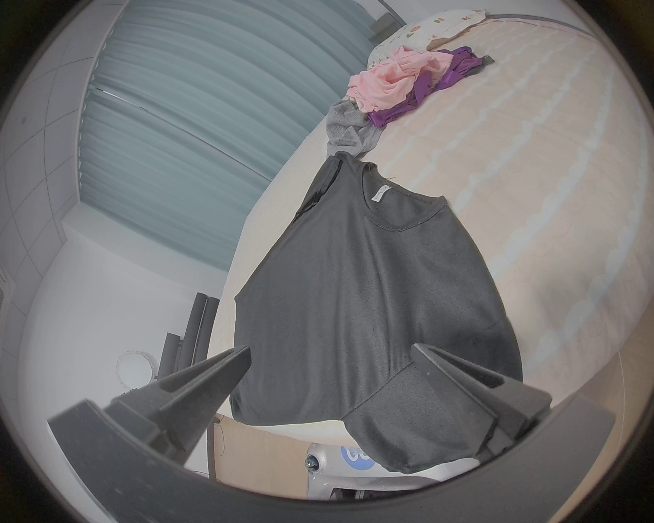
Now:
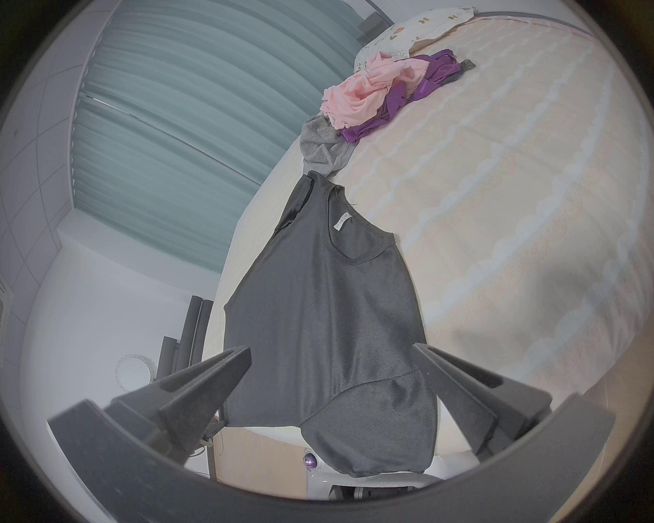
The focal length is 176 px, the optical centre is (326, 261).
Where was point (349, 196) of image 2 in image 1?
[383, 172]
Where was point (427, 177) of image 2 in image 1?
[468, 149]
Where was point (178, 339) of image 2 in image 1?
[181, 336]
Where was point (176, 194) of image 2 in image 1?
[185, 190]
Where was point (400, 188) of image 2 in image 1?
[442, 160]
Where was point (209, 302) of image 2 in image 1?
[215, 300]
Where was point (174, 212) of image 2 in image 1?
[182, 207]
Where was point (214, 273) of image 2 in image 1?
[219, 271]
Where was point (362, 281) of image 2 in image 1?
[415, 244]
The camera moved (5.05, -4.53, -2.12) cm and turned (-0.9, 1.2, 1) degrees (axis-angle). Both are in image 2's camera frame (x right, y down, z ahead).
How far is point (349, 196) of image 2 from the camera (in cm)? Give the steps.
In image 1: (383, 172)
Lens distortion: too large to triangulate
Depth ≈ 29.4 cm
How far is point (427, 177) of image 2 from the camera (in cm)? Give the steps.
In image 1: (468, 149)
Lens distortion: too large to triangulate
Depth ≈ 18.5 cm
